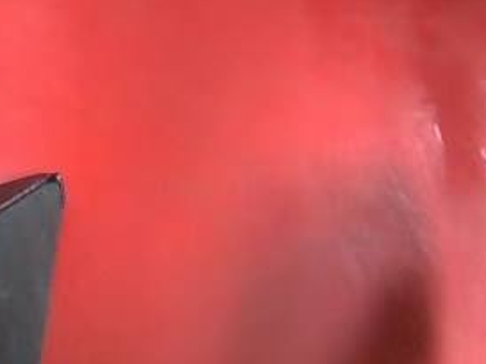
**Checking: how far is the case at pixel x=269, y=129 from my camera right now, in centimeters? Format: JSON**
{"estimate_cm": 12.3}

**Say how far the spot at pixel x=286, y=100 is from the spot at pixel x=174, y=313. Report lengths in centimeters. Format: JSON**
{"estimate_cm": 4.3}

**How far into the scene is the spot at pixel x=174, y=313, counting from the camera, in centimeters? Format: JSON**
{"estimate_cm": 10.7}

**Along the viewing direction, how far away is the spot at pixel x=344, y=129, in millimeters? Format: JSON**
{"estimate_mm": 126}

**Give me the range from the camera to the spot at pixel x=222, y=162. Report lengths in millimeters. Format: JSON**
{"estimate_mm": 118}

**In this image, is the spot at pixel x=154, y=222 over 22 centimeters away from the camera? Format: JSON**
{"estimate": false}

